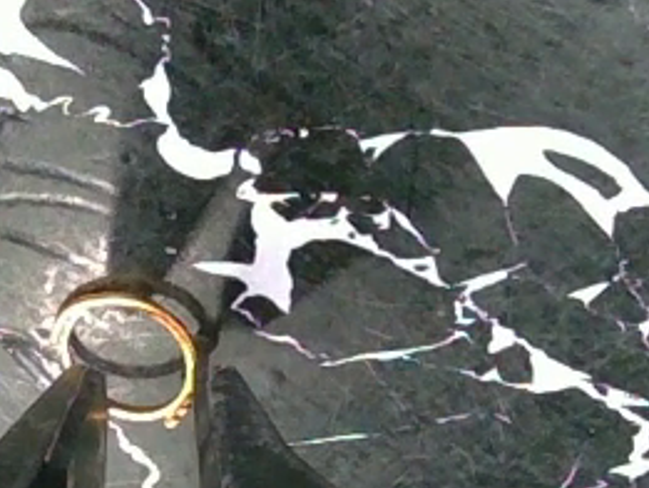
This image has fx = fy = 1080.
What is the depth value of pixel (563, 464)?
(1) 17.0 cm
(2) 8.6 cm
1
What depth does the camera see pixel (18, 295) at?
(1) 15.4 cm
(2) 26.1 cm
1
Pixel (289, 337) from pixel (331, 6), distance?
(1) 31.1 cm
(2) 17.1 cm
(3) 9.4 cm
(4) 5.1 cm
4
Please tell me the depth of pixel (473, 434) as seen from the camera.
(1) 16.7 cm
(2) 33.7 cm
1
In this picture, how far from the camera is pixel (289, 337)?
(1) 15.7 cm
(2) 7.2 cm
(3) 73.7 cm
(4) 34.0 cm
1
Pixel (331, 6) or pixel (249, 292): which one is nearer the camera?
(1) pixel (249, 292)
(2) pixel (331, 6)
2
